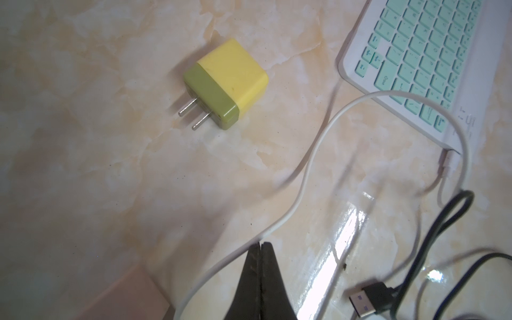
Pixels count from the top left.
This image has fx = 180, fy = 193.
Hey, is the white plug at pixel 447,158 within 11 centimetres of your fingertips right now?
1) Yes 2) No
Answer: 2
